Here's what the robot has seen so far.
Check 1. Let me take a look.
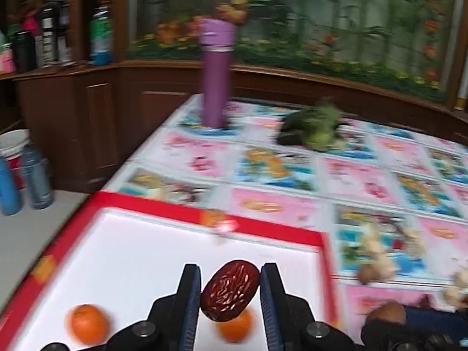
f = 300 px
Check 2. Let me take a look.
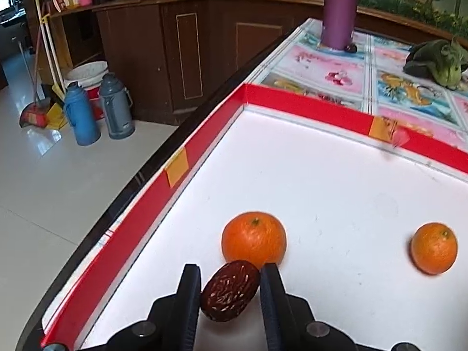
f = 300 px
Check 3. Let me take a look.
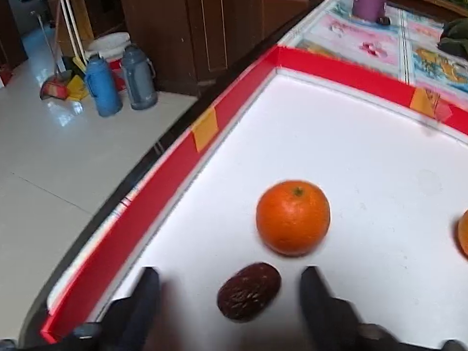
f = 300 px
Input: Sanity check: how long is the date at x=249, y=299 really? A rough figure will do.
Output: 3 cm.
